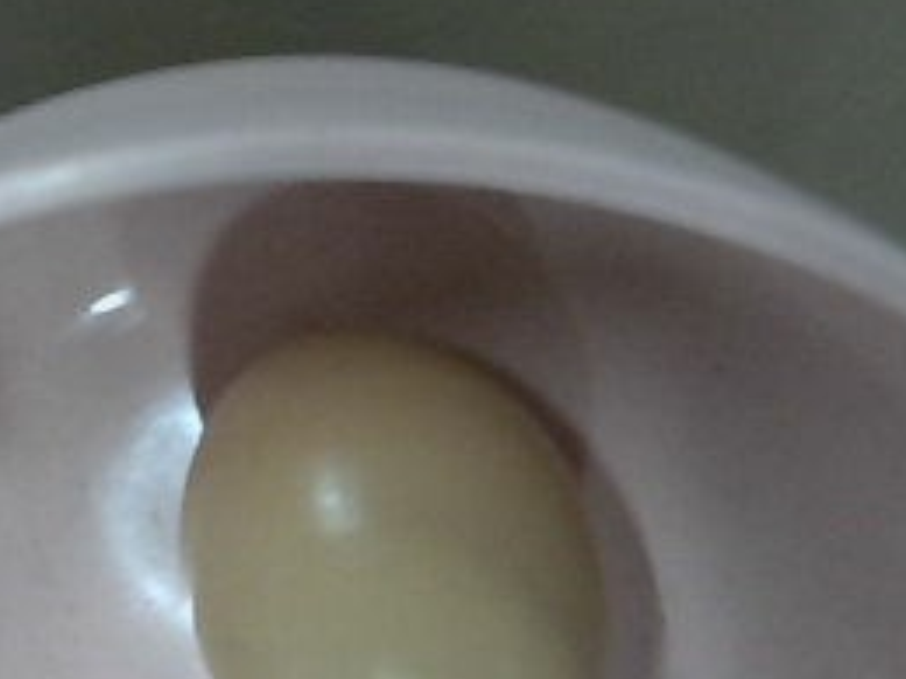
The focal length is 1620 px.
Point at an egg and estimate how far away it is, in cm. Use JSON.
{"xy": [390, 551], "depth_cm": 15.9}
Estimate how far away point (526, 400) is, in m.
0.18
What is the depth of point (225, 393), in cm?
16.8
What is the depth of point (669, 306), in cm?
16.8
